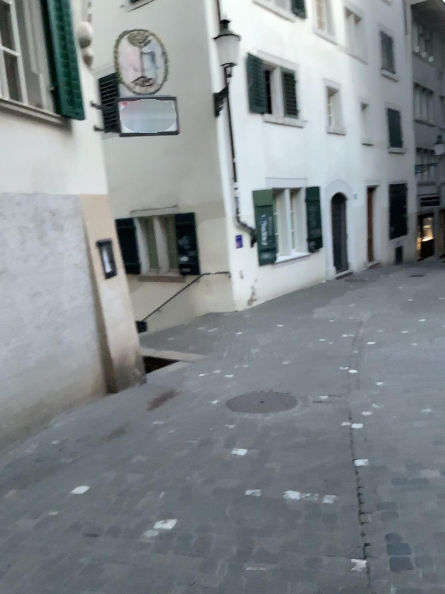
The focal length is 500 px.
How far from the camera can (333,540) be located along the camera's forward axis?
8.02 ft

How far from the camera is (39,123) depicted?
14.9 feet

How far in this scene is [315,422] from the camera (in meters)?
4.20

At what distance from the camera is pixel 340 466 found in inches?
131

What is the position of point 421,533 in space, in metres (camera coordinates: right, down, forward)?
(0.99, 1.20, 2.47)

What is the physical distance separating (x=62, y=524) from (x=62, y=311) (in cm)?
251

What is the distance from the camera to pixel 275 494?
116 inches

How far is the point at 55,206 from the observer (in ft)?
15.8

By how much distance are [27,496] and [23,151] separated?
110 inches

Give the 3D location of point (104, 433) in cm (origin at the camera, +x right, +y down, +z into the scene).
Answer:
(-97, 118, 411)

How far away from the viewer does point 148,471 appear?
3336mm

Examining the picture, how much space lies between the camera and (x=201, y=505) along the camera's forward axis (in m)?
2.82

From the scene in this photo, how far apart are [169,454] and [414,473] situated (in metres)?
1.66

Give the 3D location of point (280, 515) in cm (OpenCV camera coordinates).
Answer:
(32, 122, 270)

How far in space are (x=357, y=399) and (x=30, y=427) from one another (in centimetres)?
294

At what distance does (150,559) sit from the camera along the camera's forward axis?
7.60 feet
